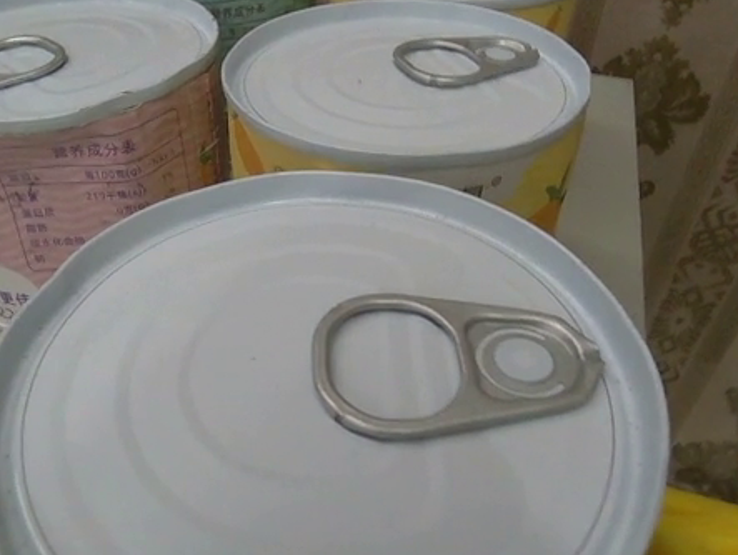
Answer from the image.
How far back from the lens is the spot at (140, 79)?
Options: 4.4 centimetres | 12.8 centimetres | 2.6 centimetres | 7.5 centimetres
Answer: 12.8 centimetres
How far back from the lens is the spot at (678, 99)?
Options: 39.3 centimetres | 81.9 centimetres | 9.0 centimetres | 18.9 centimetres
Answer: 39.3 centimetres
How far back from the lens is the spot at (135, 389)?
Options: 3.4 centimetres | 7.0 centimetres | 14.5 centimetres | 29.9 centimetres
Answer: 7.0 centimetres
How far back from the lens is the spot at (703, 342)?
Options: 47.3 centimetres | 215.4 centimetres | 101.0 centimetres
Answer: 47.3 centimetres
How far back from the lens is the spot at (164, 482)?
Options: 2.8 centimetres | 6.2 centimetres | 9.2 centimetres | 4.2 centimetres
Answer: 6.2 centimetres
